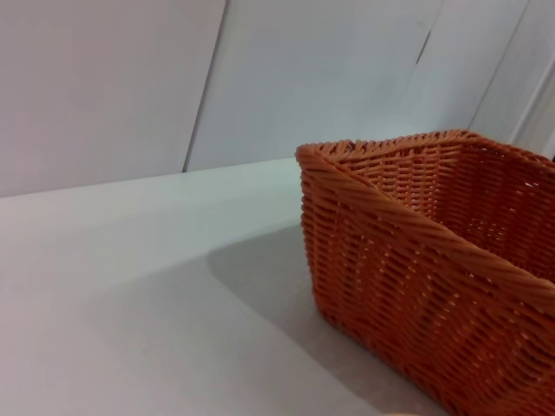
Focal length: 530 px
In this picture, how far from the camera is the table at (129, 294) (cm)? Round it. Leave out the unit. 31
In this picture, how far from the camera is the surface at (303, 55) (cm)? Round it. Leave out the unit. 52
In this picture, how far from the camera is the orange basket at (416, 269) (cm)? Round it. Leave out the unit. 26
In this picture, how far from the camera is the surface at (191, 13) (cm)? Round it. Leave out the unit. 39
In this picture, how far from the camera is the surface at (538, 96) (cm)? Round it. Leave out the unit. 118
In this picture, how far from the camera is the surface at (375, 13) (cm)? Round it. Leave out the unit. 57
